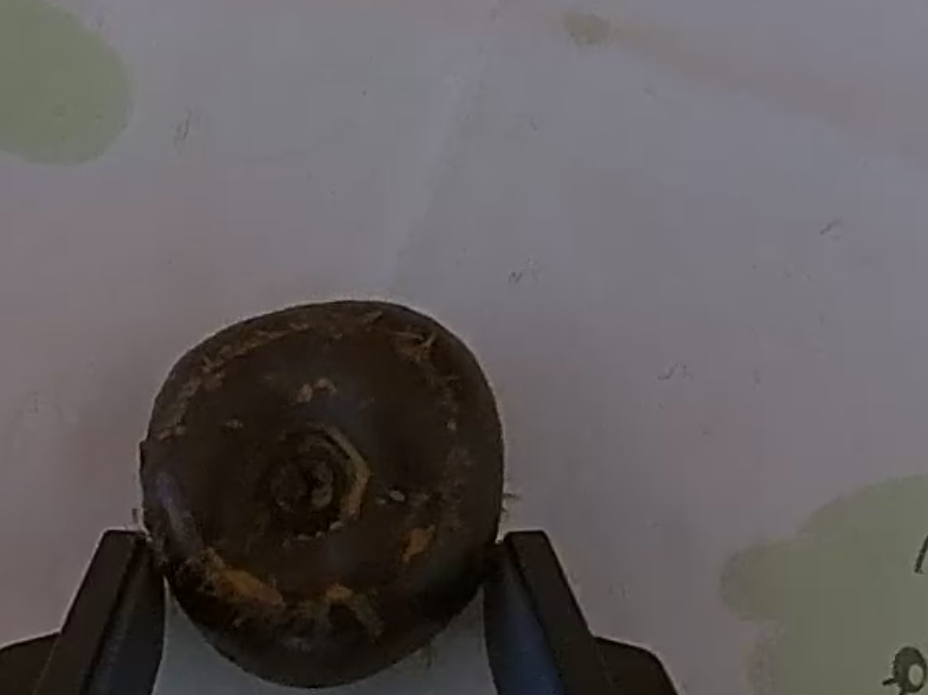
### Tell me how wide the dark round fruit at column 321, row 449 is. [cm]
4.0

### The dark round fruit at column 321, row 449 — depth? [cm]
11.0

